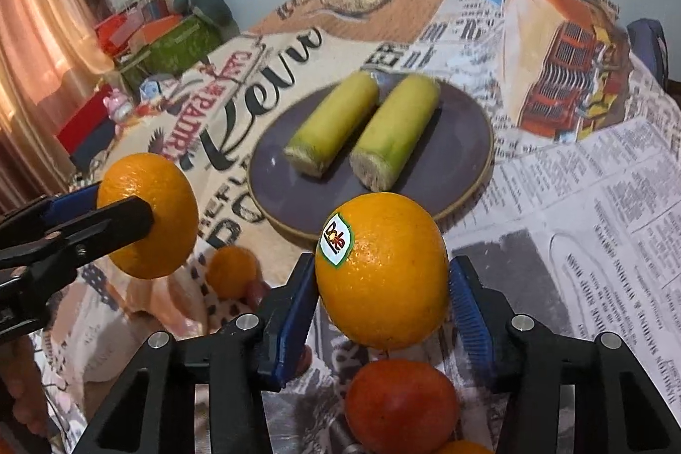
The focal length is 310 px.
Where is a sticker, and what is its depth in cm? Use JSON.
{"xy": [336, 241], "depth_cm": 10.0}
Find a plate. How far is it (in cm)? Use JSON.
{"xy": [451, 159], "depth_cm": 22.3}
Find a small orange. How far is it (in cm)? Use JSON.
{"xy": [149, 177], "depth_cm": 12.0}
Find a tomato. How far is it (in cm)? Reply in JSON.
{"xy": [400, 404], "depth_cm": 10.0}
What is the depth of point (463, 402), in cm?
12.4
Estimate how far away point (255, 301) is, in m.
0.165
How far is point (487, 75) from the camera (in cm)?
28.9
